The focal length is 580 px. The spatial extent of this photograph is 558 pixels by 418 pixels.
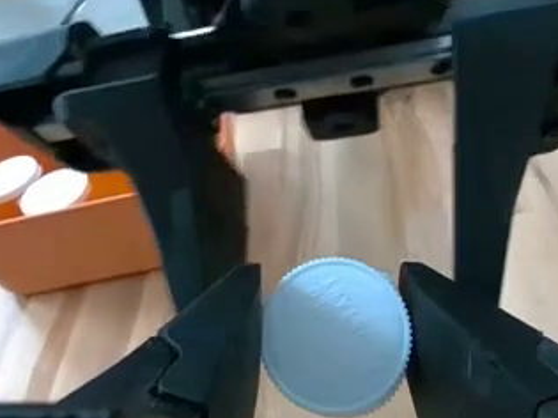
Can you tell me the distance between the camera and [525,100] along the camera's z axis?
0.409 feet

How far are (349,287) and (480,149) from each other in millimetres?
52

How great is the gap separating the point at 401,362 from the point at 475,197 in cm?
5.0

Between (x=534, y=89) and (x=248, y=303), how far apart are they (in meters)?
0.082

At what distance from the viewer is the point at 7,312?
15.78 inches

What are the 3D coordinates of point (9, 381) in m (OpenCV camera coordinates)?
(-0.165, 0.106, 0.355)

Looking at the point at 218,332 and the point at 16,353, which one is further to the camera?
the point at 16,353

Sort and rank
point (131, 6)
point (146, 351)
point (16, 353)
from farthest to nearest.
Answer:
1. point (131, 6)
2. point (16, 353)
3. point (146, 351)

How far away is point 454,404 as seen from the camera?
0.079 m

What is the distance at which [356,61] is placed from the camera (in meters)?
0.143

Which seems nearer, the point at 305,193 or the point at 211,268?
the point at 211,268

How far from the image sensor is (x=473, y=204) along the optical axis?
0.127m

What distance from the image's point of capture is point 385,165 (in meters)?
0.427

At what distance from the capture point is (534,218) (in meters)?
0.356

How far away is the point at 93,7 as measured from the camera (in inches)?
130.81

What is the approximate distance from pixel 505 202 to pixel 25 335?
0.345m

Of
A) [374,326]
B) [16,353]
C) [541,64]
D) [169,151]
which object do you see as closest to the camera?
[374,326]

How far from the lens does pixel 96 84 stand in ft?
0.473

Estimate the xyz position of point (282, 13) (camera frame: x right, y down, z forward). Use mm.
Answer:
(1, -46, 133)

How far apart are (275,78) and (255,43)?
1.1cm

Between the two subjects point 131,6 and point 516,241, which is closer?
point 516,241

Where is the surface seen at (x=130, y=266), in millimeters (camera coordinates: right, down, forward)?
(-100, 38, 387)

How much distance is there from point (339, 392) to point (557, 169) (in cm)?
34.6
